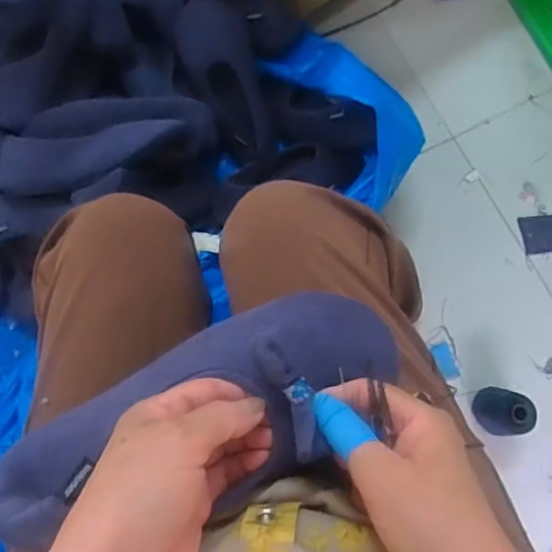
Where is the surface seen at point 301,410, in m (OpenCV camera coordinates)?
(0.014, 0.072, 0.301)

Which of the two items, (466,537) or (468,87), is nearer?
(466,537)

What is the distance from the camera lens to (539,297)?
0.86 m

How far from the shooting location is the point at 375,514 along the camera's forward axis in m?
0.26

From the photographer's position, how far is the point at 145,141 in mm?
727

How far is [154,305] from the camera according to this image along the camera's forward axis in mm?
398

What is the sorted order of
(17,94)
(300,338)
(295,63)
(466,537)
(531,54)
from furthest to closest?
(531,54) > (295,63) > (17,94) > (300,338) > (466,537)

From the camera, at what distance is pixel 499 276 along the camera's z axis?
0.86 m

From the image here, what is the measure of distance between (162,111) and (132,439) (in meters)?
0.60

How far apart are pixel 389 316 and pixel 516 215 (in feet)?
1.92

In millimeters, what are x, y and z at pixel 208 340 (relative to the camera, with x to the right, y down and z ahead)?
(-41, 40, 346)

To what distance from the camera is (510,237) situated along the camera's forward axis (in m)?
0.87

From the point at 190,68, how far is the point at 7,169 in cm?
29.9

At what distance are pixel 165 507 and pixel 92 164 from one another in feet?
1.92

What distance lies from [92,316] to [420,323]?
57.9 centimetres

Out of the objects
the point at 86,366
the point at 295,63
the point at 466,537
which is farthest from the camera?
the point at 295,63

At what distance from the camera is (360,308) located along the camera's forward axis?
12.84 inches

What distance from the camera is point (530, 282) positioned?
863mm

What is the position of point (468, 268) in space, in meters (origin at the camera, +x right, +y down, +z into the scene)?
(0.301, -0.011, 0.867)

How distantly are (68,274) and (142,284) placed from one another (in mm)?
58

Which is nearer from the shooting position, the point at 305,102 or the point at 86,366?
the point at 86,366

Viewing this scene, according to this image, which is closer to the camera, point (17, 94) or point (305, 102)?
point (17, 94)

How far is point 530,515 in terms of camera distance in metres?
0.80
